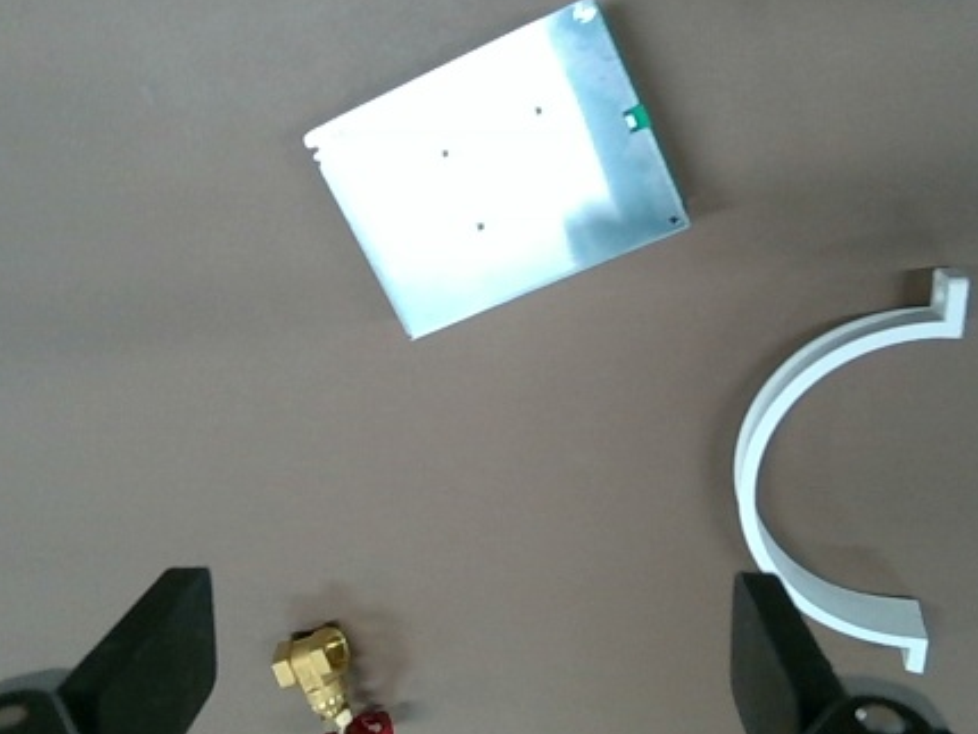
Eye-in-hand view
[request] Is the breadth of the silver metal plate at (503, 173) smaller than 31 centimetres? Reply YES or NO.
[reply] YES
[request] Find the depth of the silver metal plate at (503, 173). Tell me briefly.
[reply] From the viewpoint of this photo, the silver metal plate at (503, 173) is 14.0 inches away.
